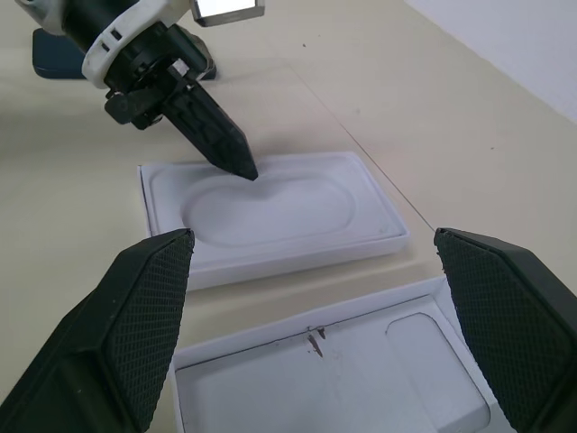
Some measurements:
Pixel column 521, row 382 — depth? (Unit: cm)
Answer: 6.6 cm.
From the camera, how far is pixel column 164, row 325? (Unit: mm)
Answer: 78 mm.
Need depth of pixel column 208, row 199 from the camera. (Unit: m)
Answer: 0.261 m.
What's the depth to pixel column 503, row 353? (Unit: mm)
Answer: 71 mm.
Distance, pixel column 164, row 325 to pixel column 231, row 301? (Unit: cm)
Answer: 14.2 cm.
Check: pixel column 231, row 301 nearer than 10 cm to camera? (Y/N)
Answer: N.
